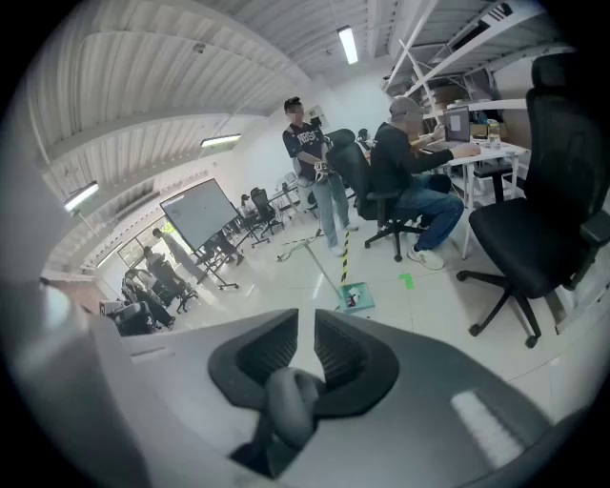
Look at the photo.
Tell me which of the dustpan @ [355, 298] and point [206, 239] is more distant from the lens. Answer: point [206, 239]
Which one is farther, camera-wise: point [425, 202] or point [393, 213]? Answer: point [393, 213]
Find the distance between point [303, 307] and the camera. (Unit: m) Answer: 1.26 m
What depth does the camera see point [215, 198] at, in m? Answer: 2.49 m
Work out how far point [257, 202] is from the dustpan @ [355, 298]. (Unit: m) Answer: 3.00 m
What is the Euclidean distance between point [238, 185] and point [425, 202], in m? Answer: 5.27 m
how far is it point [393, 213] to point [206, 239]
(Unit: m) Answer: 2.64 m
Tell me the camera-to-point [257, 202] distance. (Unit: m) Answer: 3.24 m
